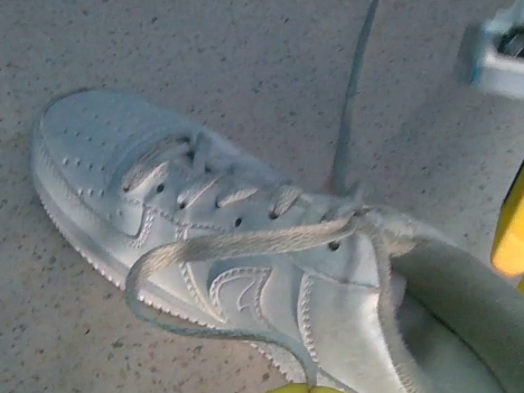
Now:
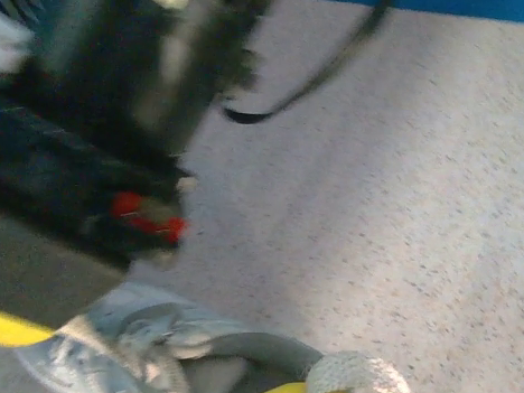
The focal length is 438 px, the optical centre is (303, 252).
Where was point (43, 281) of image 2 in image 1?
moved
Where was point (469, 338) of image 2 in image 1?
out of view
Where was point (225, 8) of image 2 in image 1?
moved
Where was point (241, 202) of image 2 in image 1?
[349, 98]
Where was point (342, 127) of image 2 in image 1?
hidden
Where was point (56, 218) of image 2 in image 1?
moved
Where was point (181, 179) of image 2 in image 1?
moved
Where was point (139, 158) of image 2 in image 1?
moved
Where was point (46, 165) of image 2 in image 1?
moved
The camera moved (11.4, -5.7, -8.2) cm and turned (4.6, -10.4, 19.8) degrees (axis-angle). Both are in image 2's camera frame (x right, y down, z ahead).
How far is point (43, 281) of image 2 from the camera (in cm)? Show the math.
Match in image 1: it moved, so can't triangulate
Depth ~ 13.4 cm
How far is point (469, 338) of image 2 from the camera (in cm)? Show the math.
Match in image 1: out of view, so can't triangulate
Depth ~ 31.0 cm
